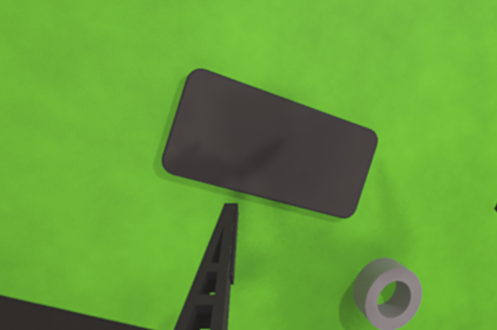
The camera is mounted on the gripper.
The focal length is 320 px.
jaw tips to the surface at (x=309, y=253) forward along the tool axis (meters): 0.082
the phone depth (meters): 0.228
gap fingertips the roll of tape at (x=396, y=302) (meters): 0.208
the phone left or right of hand: left
